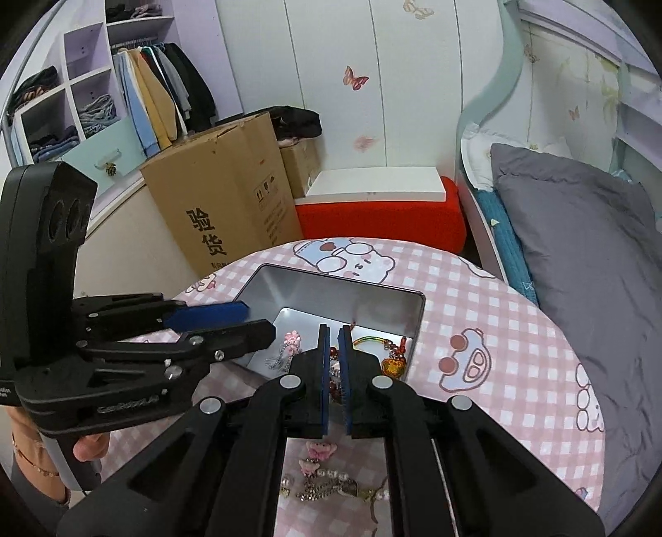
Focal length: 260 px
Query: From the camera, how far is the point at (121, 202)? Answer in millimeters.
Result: 683
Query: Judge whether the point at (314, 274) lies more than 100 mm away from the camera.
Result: yep
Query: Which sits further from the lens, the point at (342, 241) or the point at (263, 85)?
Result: point at (263, 85)
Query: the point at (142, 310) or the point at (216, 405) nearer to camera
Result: point at (216, 405)
